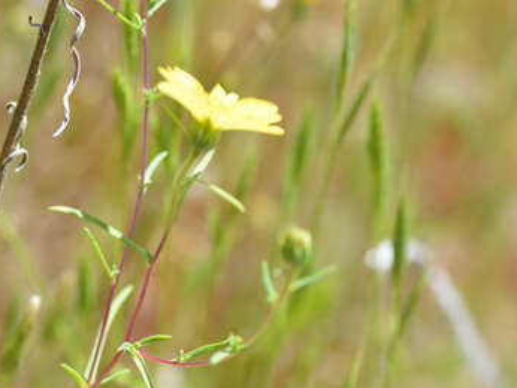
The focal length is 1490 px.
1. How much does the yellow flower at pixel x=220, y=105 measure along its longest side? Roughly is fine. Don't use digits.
One inch
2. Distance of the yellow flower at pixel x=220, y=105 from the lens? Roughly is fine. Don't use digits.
Eleven inches
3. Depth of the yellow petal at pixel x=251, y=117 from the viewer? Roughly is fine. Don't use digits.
Eleven inches
